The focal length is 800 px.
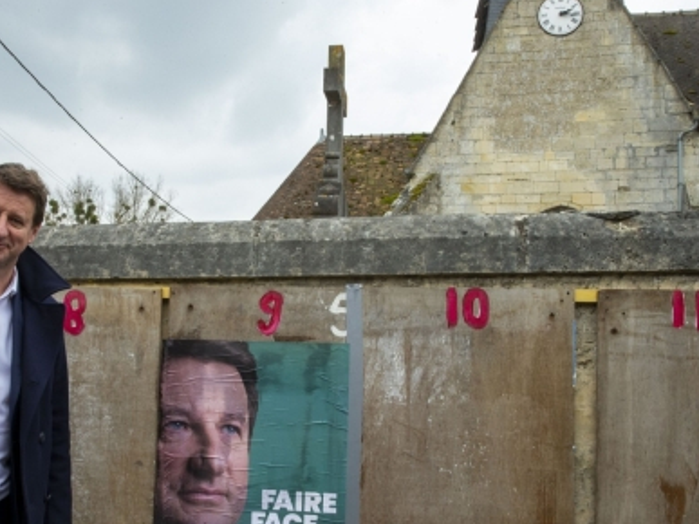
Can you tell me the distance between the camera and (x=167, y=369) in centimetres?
333

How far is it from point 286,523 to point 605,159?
15.3m

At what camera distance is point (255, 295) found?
131 inches

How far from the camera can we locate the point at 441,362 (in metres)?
3.19

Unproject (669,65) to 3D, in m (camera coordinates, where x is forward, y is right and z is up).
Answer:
(20.10, 7.67, 4.69)

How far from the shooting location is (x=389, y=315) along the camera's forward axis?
3.25 meters

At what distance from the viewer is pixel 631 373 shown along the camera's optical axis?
3.11 m

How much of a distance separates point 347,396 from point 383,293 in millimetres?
441

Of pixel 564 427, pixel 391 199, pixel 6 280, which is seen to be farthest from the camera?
pixel 391 199

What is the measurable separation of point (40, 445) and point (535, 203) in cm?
1571

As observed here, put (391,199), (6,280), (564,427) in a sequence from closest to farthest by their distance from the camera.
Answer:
(6,280) < (564,427) < (391,199)

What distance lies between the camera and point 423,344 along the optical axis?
10.6ft

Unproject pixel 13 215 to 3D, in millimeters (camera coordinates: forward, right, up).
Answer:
(2345, -999, 137)

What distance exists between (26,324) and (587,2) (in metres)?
17.4

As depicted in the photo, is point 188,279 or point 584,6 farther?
point 584,6

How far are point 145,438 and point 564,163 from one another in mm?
15066

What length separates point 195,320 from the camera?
132 inches

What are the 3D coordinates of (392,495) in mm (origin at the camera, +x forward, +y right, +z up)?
(3150, 171, -925)

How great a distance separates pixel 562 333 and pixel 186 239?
5.21 ft

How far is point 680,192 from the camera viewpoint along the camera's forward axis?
16.9m

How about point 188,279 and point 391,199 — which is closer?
point 188,279

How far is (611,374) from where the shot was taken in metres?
3.11

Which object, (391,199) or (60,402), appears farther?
(391,199)
